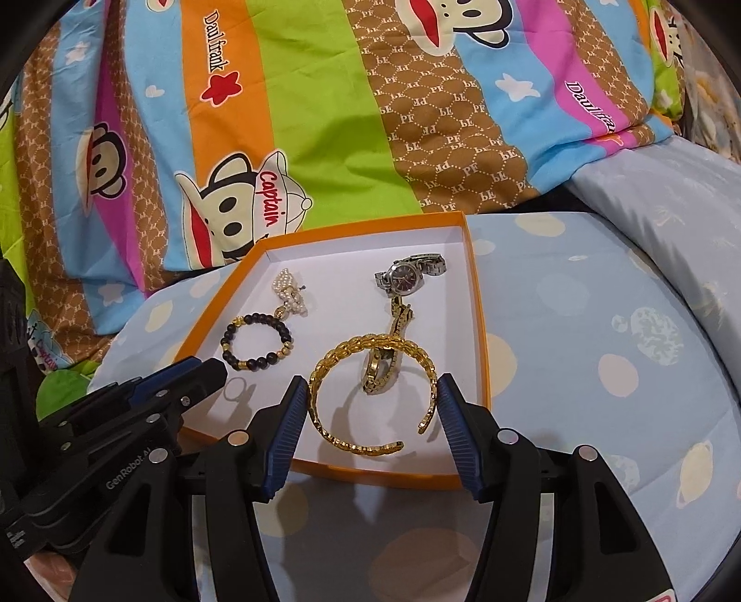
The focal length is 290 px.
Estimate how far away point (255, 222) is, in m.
0.354
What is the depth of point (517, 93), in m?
0.273
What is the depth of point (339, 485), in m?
0.123
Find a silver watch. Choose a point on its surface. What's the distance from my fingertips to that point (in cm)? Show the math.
Where the fingertips would meet: at (374, 390), depth ≈ 12.9 cm
Silver watch: at (402, 279), depth ≈ 20.7 cm
Forward = object depth − fingertip depth = 20.7 − 12.9 = 7.8 cm
Right of the fingertips ≈ 2.1 cm
Down from the fingertips ≈ -6.0 cm
Total distance = √(forward² + right² + down²) = √(7.8² + 2.1² + (-6.0)²) = 10.1 cm
